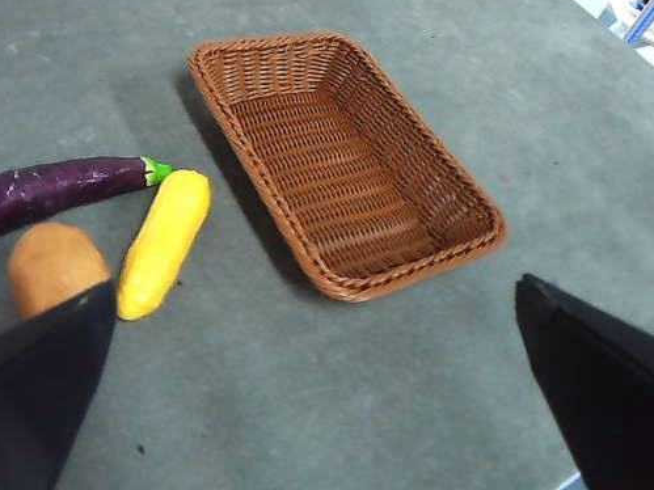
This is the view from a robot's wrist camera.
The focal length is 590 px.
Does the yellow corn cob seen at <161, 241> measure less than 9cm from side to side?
Yes
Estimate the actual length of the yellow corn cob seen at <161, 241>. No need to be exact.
I'd guess 13cm.
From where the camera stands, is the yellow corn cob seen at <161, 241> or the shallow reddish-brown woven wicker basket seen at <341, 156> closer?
I'd say the yellow corn cob.
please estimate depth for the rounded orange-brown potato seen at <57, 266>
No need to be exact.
It's about 37cm away.
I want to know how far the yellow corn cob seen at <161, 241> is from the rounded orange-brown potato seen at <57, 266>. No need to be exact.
Looks like 8cm.
